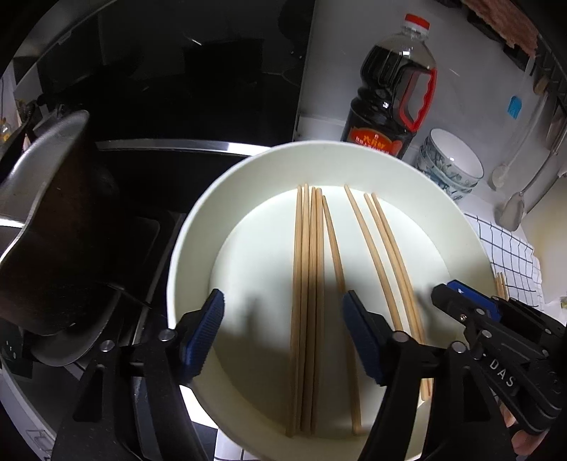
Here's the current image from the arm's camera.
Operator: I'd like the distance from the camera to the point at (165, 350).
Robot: Approximately 2.4 inches.
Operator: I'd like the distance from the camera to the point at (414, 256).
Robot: Approximately 8.4 inches.
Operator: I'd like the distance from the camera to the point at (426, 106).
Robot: Approximately 7.5 inches.
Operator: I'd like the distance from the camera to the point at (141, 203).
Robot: Approximately 9.6 inches.
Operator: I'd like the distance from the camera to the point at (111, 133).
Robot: Approximately 11.8 inches.
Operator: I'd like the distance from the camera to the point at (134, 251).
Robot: Approximately 8.0 inches.
